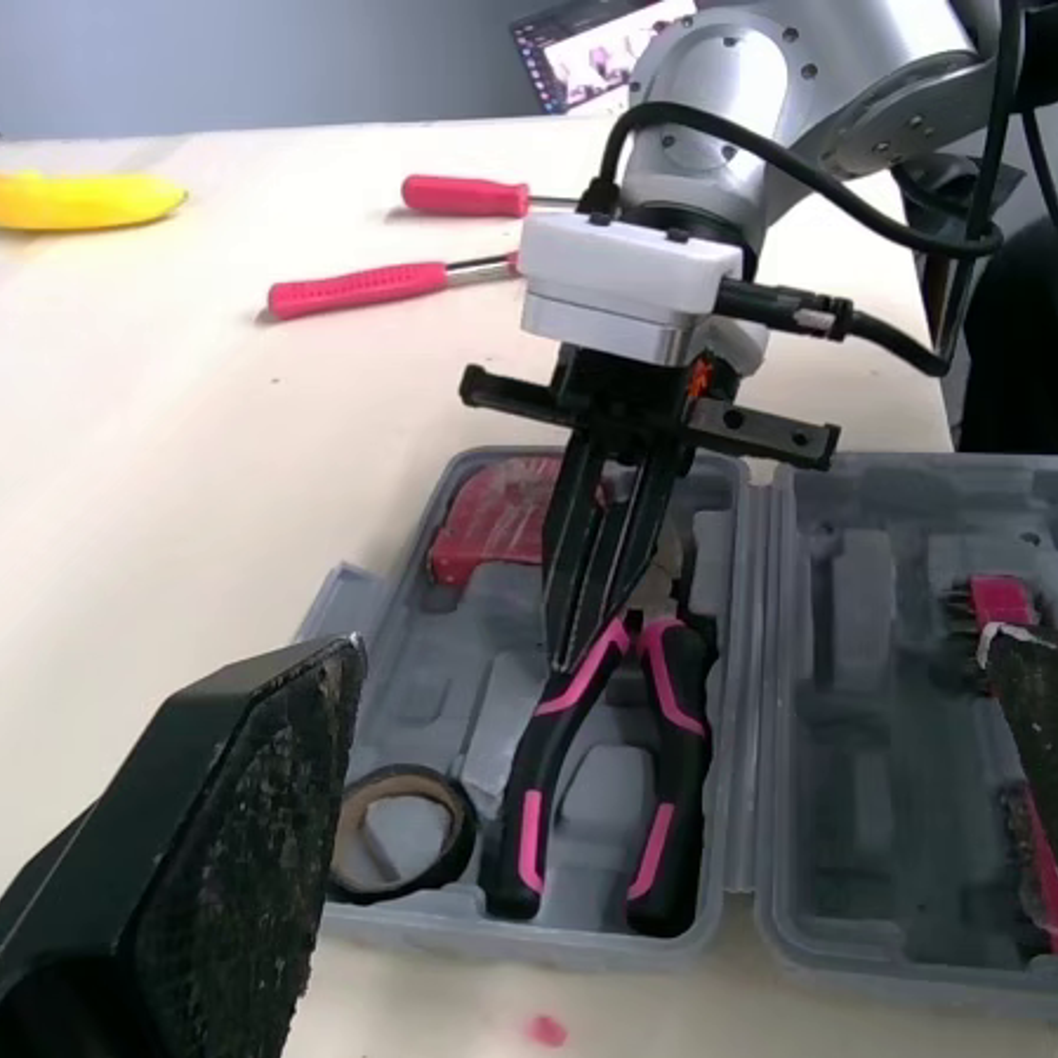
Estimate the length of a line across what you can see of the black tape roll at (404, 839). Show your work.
Actual size ~ 3.7 cm
Edge pixels: (404, 764), (404, 894)
Size in pixels = 894 - 764 = 130 px
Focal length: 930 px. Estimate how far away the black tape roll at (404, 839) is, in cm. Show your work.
Depth = focal length * actual size / size in pixels = 930 * 3.7 / 130 = 26.5 cm
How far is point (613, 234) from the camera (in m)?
0.211
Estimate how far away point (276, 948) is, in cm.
7.4
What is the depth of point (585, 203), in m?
0.267
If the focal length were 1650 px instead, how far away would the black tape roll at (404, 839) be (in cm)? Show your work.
Depth = focal length * actual size / size in pixels = 1650 * 3.7 / 130 = 47.0 cm
